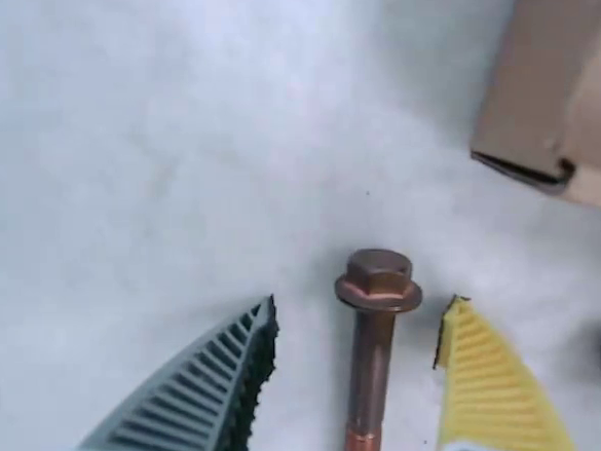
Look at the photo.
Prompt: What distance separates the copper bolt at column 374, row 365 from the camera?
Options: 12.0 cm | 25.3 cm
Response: 12.0 cm

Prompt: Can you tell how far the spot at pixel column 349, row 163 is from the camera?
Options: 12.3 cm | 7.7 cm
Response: 12.3 cm

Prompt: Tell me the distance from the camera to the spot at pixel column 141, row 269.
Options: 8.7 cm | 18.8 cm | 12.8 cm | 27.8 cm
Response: 12.8 cm

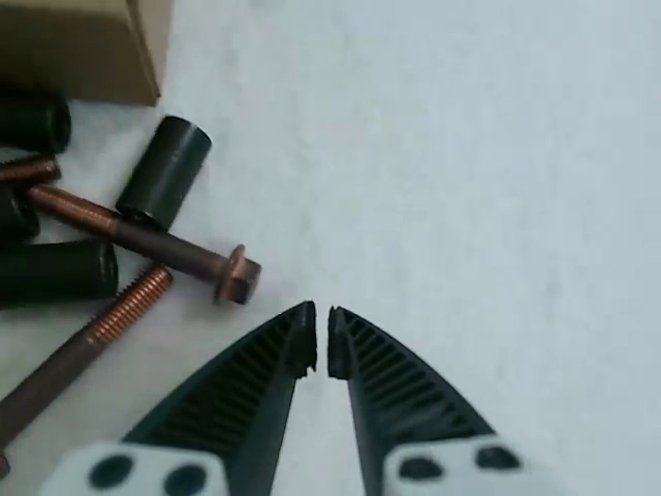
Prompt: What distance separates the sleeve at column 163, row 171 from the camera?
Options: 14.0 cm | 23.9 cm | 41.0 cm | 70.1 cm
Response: 14.0 cm

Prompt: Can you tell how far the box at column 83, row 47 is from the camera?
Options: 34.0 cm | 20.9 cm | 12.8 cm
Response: 12.8 cm

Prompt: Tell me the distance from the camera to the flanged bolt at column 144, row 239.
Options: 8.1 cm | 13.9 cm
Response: 13.9 cm

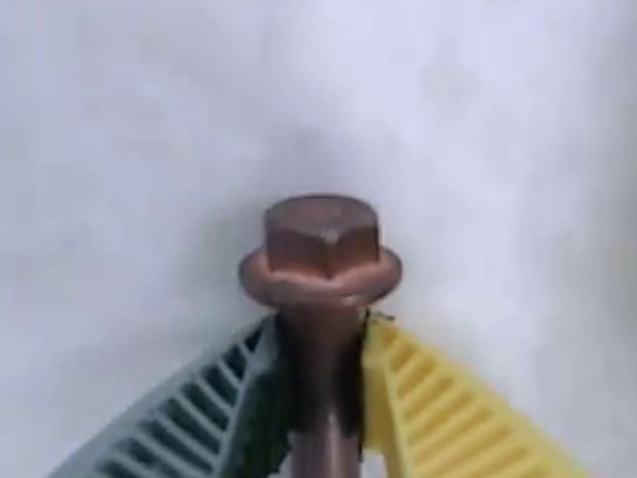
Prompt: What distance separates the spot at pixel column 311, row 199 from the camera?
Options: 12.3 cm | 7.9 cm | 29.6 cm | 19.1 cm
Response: 12.3 cm

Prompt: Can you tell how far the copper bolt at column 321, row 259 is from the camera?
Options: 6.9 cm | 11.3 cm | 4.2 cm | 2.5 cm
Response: 11.3 cm

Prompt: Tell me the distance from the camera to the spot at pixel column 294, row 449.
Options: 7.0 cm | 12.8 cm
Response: 12.8 cm

